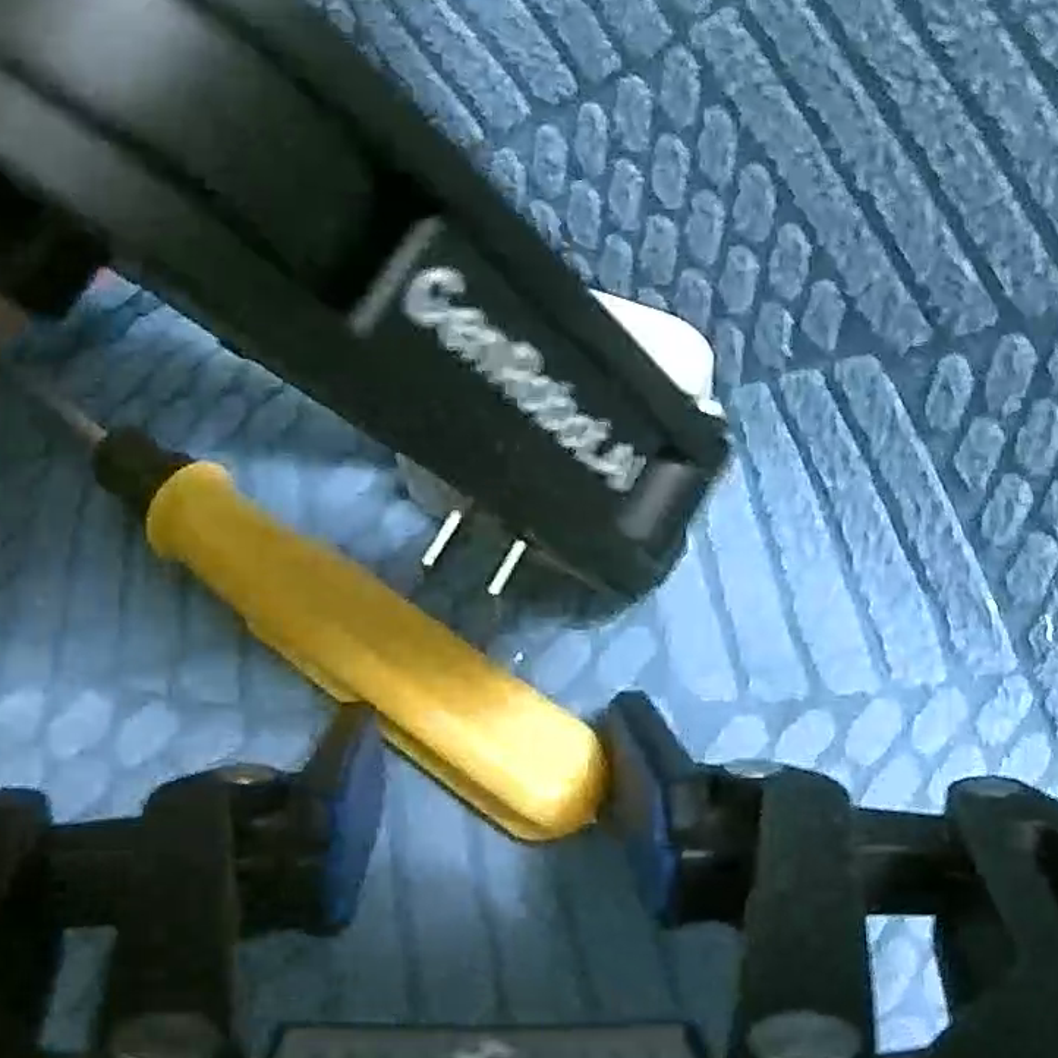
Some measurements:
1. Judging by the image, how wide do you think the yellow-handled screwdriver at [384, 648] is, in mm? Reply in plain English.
The span of the yellow-handled screwdriver at [384, 648] from edge to edge is 19 millimetres.
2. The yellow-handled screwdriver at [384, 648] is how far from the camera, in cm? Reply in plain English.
The distance from the camera to the yellow-handled screwdriver at [384, 648] is 16.5 centimetres.
